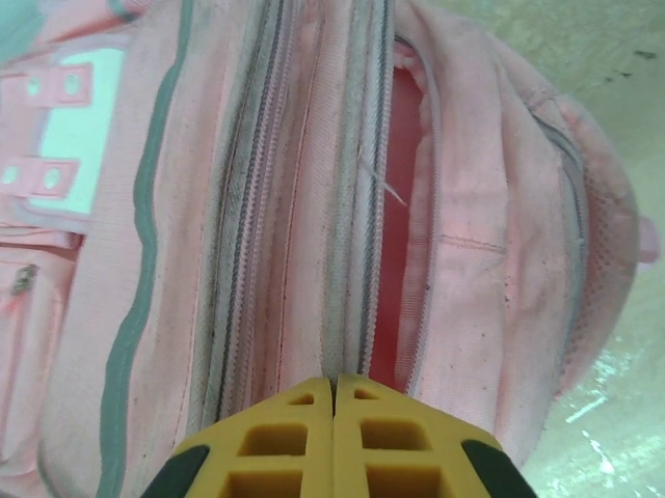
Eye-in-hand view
What's the camera depth reading for pixel 481,104?
Looking through the camera, pixel 481,104 is about 6.2 inches away.
What's the camera depth reading for pixel 246,196?
Looking through the camera, pixel 246,196 is about 4.4 inches away.
What's the camera depth reading for pixel 577,295?
Looking through the camera, pixel 577,295 is about 5.7 inches away.
What's the camera depth reading for pixel 234,174?
Looking through the camera, pixel 234,174 is about 4.5 inches away.
What's the camera depth reading for pixel 224,183?
Looking through the camera, pixel 224,183 is about 4.5 inches away.
